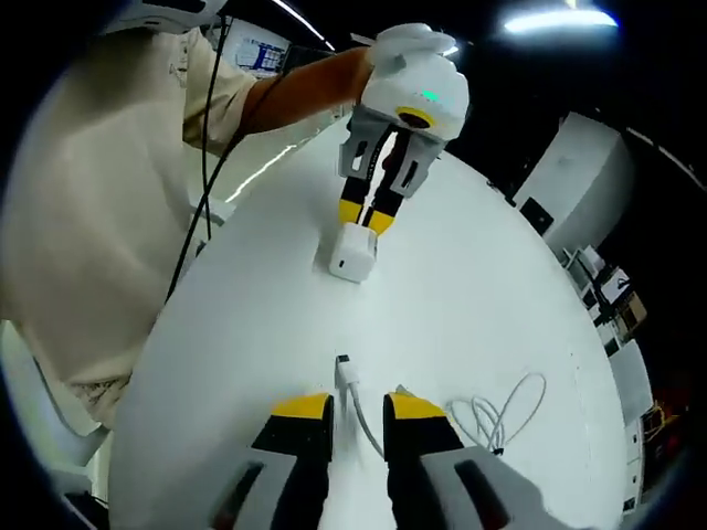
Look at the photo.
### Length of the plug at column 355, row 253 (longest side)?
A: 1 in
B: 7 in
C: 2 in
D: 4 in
C

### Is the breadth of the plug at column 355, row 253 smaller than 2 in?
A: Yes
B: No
A

